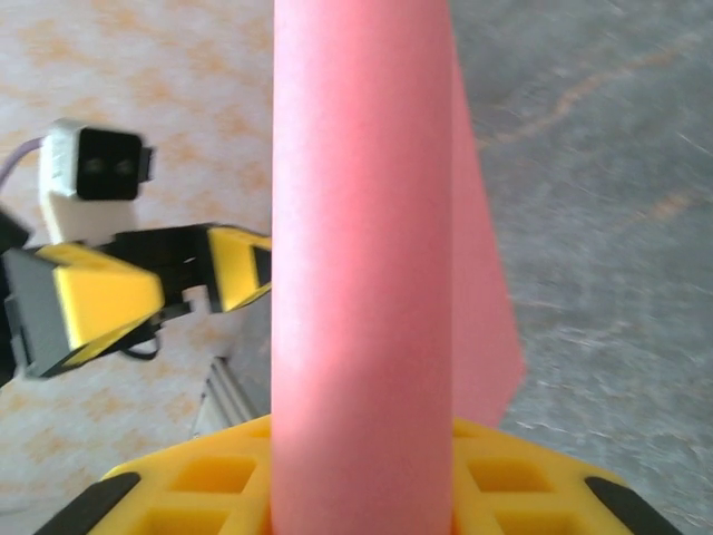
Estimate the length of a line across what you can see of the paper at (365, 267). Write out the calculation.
Physical size: about 2.2 cm
Edges: (273, 267), (450, 267)
Apparent size = 450 - 273 = 177 px
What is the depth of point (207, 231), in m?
0.294
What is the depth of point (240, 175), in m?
0.722
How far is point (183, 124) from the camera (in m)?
0.660
